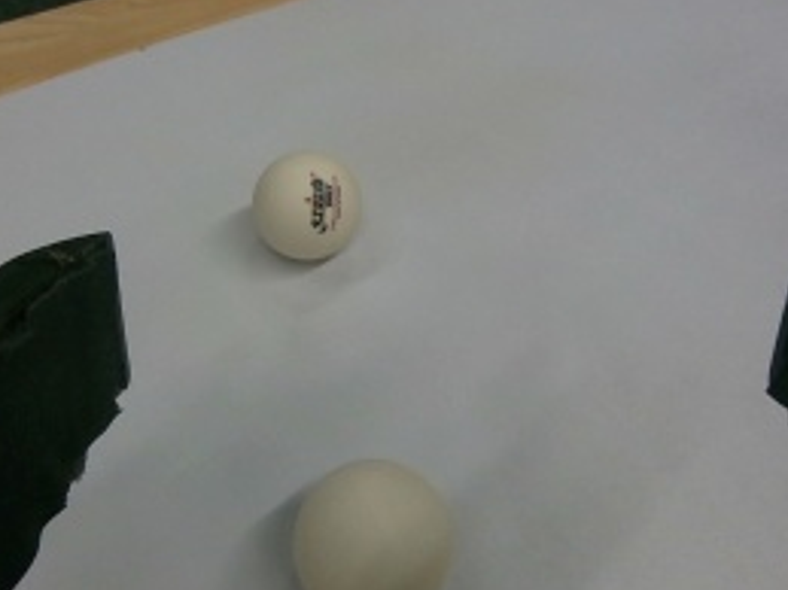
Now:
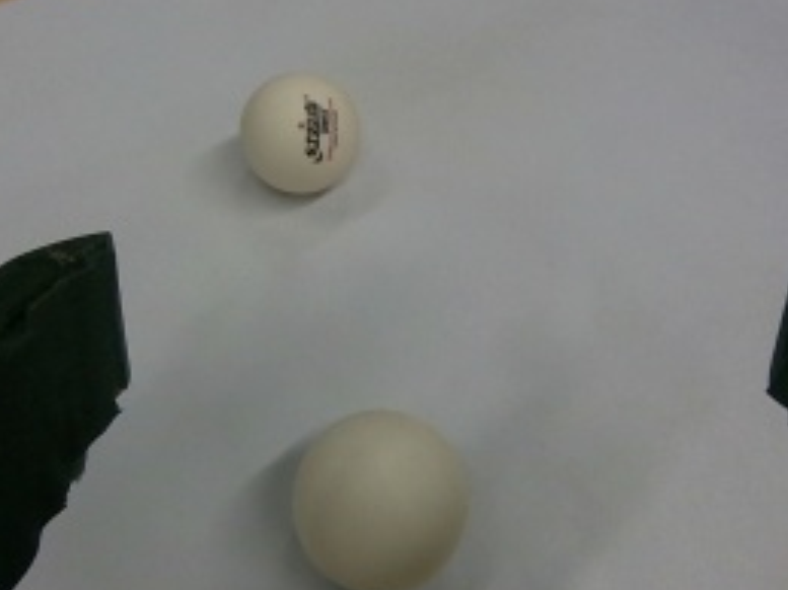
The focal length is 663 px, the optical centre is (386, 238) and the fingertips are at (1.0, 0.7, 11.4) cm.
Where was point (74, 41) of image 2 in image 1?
[103, 118]
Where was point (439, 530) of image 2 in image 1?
[426, 566]
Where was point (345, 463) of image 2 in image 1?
[340, 505]
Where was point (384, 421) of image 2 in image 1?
[378, 468]
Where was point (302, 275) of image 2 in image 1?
[306, 334]
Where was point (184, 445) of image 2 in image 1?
[191, 490]
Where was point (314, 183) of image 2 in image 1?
[319, 251]
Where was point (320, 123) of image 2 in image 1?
[325, 197]
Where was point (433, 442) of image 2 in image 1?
[422, 487]
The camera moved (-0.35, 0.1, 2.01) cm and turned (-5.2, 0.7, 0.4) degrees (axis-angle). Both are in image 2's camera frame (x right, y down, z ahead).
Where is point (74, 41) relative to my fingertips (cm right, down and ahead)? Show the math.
Match in image 1: (103, 118)
Lens distortion: small, but the point shifts too little to triangulate reliably
Depth ~ 27.2 cm
Right of the camera ~ -12.9 cm
Down from the camera ~ -8.2 cm
From the fingertips = (right, down, depth) - fingertips = (-12.9, -8.2, 27.2) - (1.0, 0.7, 11.4) = (-13.9, -8.9, 15.8) cm
Would closing now pinch that exact spot? no
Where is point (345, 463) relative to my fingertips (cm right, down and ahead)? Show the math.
Match in image 1: (340, 505)
Lens distortion: small
Corrected for the turn = (340, 505) rotated by (5.2, -0.7, -0.4) degrees = (335, 438)
Shift in y = 438 - 463 = -25 px
Pixels from centre = 438 - 238 = 200 px
Depth = (focal length * move down - pixels from centre * move ahead) / shift = (663 * 0.1 - 200 * 2.01) / (-25) = (66.3 - 402) / (-25) = -335.7 / (-25) = 13.4 cm
Right of the camera = (x - centre x) * depth / focal length = (345 - 386) * 13.4 / 663 = -0.8 cm
Down from the camera = (y - centre y) * depth / focal length = (463 - 238) * 13.4 / 663 = 4.5 cm
From the fingertips = (right, down, depth) - fingertips = (-0.8, 4.5, 13.4) - (1.0, 0.7, 11.4) = (-1.8, 3.8, 2.0) cm
Would closing now pinch that exact spot? no
